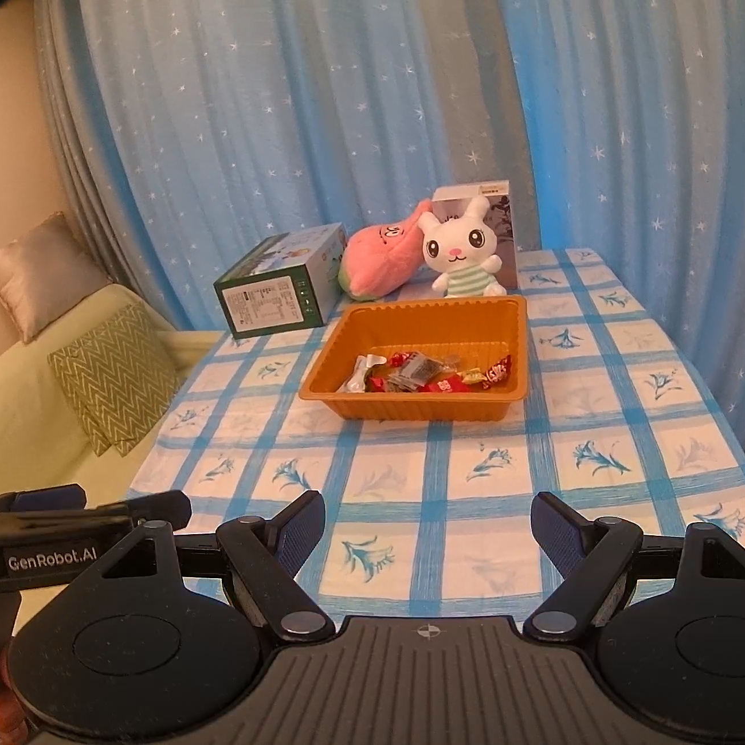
Question: If a pan meant to centre the zigzag cushion at (118,371) went the right way but far too far, which edge of the view would the zigzag cushion at (118,371) drift toward, left or right? Return JSON.
Answer: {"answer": "right"}

Question: If a crop mistakenly cut the zigzag cushion at (118,371) out of the photo, which half was kept, right or left? Return JSON.
Answer: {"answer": "right"}

